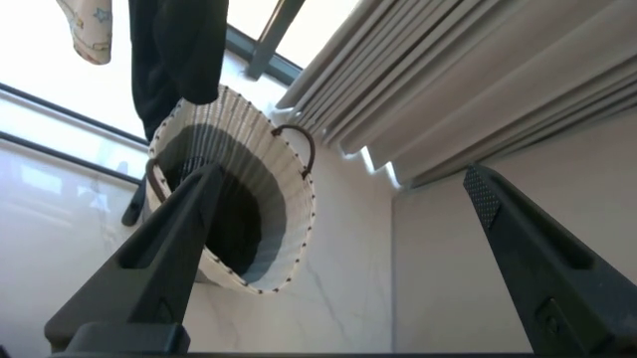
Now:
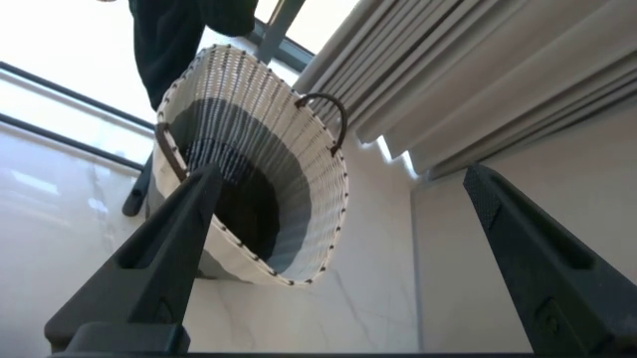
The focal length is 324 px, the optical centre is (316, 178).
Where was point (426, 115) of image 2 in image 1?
[406, 129]
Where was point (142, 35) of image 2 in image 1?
[136, 84]
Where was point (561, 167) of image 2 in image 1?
[524, 183]
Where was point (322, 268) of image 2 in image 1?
[288, 279]
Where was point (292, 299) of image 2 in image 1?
[272, 301]
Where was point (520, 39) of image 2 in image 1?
[487, 65]
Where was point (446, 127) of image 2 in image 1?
[424, 141]
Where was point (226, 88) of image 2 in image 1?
[212, 115]
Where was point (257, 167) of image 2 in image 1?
[242, 183]
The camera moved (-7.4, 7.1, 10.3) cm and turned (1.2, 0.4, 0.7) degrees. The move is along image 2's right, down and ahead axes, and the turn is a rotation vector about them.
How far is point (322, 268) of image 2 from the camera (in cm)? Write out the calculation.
Same point in image 1: (288, 279)
Lens distortion: small
Corrected for the turn = (288, 279) rotated by (-1.2, -0.4, -0.7) degrees = (287, 287)
Shift in x = 287 - 322 = -35 px
Pixels from centre = 287 - 316 = -29 px
Depth = (focal length * move right - pixels from centre * move ahead) / shift = (324 * (-7.4) - (-29) * 10.3) / (-35) = (-2397.6 - (-298.7)) / (-35) = -2098.9 / (-35) = 60.0 cm
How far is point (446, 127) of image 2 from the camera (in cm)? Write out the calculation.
Same point in image 1: (424, 141)
Lens distortion: small
Corrected for the turn = (424, 141) rotated by (-1.2, -0.4, -0.7) degrees = (421, 147)
Shift in x = 421 - 446 = -25 px
Pixels from centre = 421 - 316 = 105 px
Depth = (focal length * move right - pixels from centre * move ahead) / shift = (324 * (-7.4) - 105 * 10.3) / (-25) = (-2397.6 - 1081.5) / (-25) = -3479.1 / (-25) = 139.2 cm
